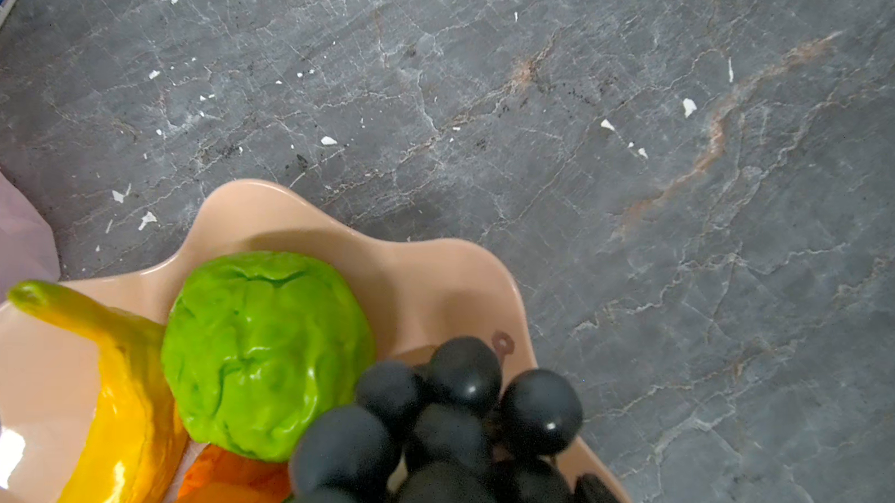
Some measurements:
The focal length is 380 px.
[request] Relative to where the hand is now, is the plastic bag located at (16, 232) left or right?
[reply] Left
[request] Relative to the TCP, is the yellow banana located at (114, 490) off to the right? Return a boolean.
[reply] False
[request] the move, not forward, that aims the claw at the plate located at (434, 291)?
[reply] Left by 0.6 centimetres, up by 1.4 centimetres
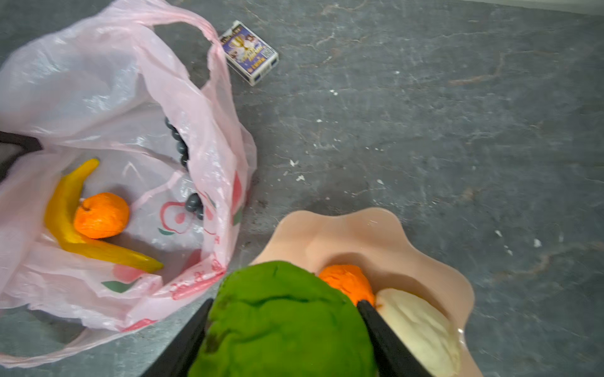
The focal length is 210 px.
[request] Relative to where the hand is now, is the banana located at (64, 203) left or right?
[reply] Left
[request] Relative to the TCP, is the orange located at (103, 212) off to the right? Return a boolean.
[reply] False
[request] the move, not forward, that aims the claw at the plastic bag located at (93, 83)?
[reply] Left by 19.8 centimetres, up by 8.1 centimetres
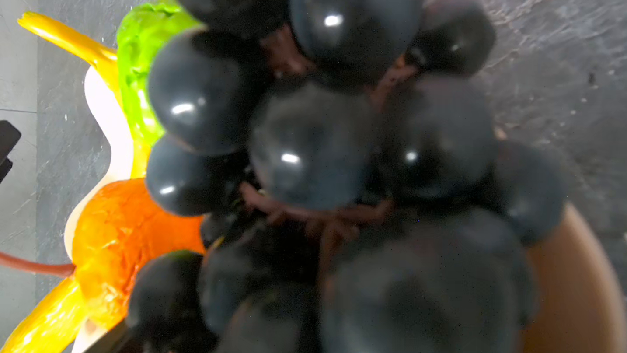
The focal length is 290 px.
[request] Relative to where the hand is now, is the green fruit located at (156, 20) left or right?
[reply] Left
